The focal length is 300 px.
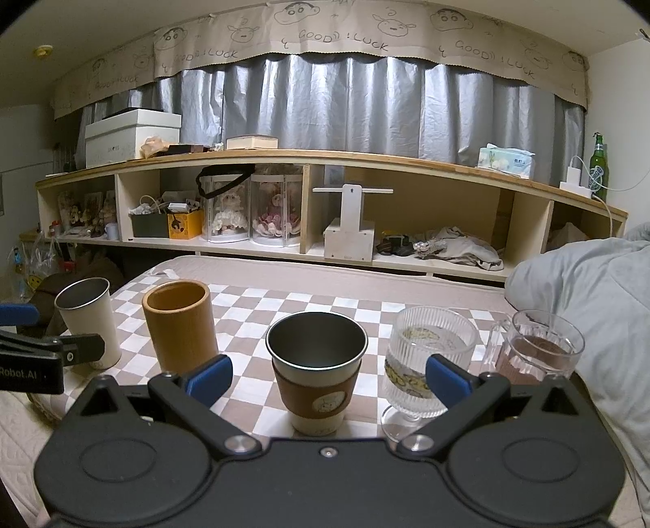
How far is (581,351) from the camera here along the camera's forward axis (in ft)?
0.608

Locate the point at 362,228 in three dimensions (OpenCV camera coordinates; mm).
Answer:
(85, -146, 806)

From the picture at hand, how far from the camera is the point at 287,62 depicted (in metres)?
0.873

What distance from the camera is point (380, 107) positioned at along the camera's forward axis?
3.005 feet

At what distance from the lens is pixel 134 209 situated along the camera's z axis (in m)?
0.913

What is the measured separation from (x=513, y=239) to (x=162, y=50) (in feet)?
5.214

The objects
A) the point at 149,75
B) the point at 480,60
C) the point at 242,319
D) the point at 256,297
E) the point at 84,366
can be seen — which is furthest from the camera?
the point at 149,75

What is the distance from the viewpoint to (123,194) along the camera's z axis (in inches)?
33.87

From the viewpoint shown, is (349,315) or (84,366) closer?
(84,366)

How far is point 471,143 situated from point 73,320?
1173 mm

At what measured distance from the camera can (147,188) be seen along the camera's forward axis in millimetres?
982

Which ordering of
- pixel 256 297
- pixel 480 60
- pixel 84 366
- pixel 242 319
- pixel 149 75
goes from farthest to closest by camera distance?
pixel 149 75 → pixel 480 60 → pixel 256 297 → pixel 242 319 → pixel 84 366

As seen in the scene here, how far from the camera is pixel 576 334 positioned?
21.0 cm

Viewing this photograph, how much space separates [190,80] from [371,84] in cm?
71.8

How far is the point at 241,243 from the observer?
2.933ft

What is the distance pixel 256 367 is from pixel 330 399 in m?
0.149

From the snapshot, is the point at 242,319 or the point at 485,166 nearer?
the point at 242,319

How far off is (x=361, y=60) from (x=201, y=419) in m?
1.143

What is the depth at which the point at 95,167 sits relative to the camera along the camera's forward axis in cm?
79.3

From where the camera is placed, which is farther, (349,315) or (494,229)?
(494,229)

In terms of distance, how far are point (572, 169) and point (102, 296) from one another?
3.804 ft

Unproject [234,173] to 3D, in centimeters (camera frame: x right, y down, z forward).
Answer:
(-29.8, -33.5, 85.4)

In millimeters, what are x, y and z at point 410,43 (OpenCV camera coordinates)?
(276, -832, 781)
